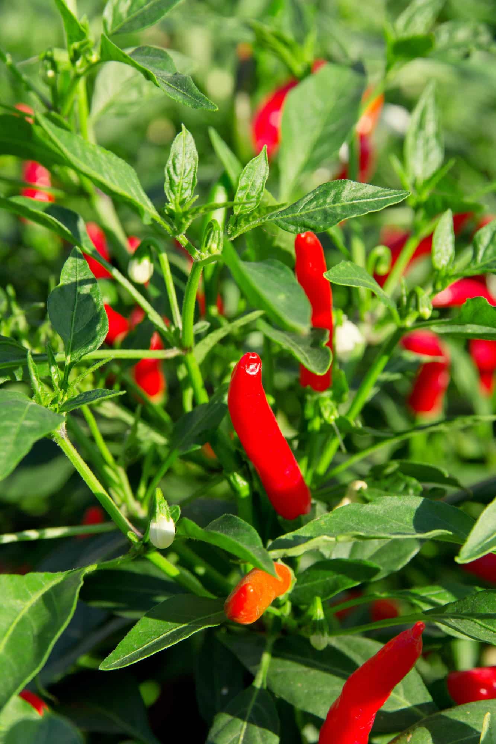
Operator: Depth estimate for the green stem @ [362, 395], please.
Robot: 14.0 in
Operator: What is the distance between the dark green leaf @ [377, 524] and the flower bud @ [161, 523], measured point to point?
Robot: 2.3 in
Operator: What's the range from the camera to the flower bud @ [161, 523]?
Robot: 11.9 in
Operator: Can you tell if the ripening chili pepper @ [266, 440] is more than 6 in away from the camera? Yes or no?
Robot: yes
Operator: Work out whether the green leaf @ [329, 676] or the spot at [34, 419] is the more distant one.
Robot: the green leaf @ [329, 676]
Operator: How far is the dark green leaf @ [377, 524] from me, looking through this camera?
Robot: 11.6 in
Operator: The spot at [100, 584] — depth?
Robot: 15.1 in
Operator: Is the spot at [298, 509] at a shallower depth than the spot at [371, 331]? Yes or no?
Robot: yes
